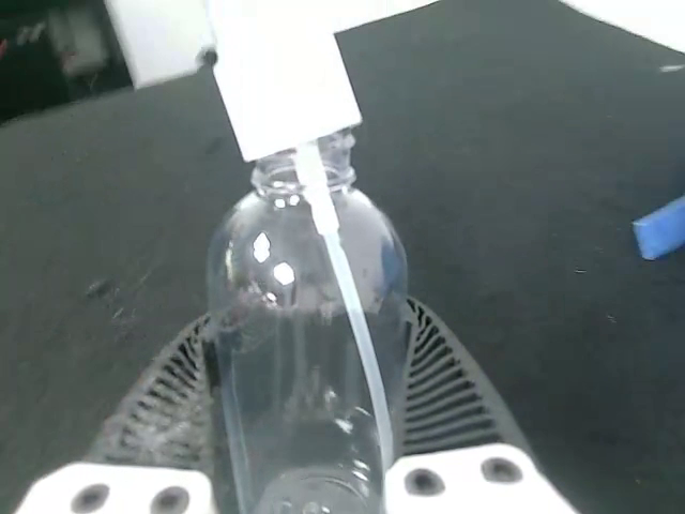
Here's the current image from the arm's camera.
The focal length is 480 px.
distance camera to the spot at pixel 81,377: 18.9 centimetres
the spot at pixel 48,399 range from camera: 18.3 centimetres
farthest of the spot at pixel 451,412 and the spot at pixel 657,322: The spot at pixel 657,322
the spot at pixel 67,350 ↔ the spot at pixel 93,389 distance: 2.4 centimetres
